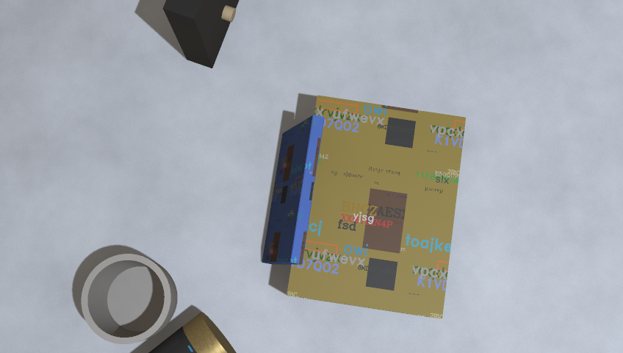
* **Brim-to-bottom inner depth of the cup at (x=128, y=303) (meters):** 0.04 m
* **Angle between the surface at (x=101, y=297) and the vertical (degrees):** 5°
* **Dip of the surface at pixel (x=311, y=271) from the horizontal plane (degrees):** 0°
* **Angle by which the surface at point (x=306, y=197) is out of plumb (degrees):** 72°
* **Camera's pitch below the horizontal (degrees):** 80°
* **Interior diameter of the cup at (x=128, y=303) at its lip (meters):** 0.05 m
